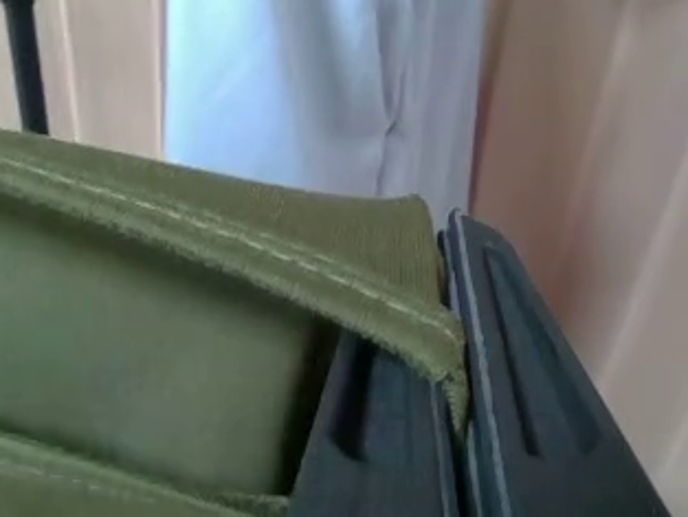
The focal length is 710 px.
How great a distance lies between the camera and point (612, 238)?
597 mm

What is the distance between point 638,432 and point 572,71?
1.167 ft

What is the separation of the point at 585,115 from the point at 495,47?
0.09m

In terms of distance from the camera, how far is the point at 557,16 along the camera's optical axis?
1.734 feet

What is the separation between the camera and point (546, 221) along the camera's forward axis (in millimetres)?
615

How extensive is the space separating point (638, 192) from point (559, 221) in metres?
0.07

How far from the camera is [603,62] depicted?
53.2 cm

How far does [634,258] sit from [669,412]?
0.16 metres

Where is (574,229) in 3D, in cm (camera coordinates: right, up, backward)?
(20.0, 2.4, -60.7)

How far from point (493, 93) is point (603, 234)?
153 millimetres

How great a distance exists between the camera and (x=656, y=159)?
0.55m

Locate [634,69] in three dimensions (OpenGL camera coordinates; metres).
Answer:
(0.218, 0.142, -0.524)

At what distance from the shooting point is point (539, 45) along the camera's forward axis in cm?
54.4

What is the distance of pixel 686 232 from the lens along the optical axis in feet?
1.85

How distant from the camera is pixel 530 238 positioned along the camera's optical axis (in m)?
0.63

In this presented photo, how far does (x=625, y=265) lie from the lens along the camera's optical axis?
60.2 cm

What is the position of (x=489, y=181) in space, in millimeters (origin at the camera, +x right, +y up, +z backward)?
(128, 67, -622)
